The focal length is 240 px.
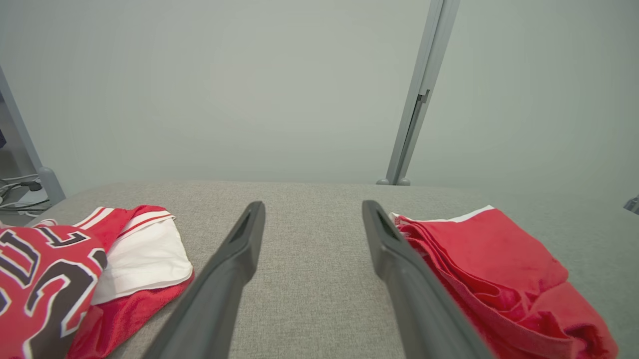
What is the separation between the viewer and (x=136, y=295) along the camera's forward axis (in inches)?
7.19

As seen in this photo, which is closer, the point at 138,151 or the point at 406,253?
the point at 406,253

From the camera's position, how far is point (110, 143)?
61.6cm

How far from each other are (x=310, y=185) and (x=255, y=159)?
31.9cm

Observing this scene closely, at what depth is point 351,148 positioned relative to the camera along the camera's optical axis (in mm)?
695

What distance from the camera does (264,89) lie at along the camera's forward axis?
1.956 feet

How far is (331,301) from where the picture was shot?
8.51 inches

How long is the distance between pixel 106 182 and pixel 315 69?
0.653 m

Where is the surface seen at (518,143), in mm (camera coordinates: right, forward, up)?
(621, 742, 151)

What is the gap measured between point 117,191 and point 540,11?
98.4 cm

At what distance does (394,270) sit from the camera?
0.245 feet

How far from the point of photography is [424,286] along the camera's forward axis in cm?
6.6

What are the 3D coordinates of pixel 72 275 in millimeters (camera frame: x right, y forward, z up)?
(-160, 150, -54)

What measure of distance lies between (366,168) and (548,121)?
1.887ft

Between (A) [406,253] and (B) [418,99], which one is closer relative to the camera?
(A) [406,253]

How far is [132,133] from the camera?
610mm

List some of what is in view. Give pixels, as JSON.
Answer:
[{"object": "jersey", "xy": [44, 269]}]

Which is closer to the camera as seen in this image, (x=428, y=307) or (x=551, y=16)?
(x=428, y=307)
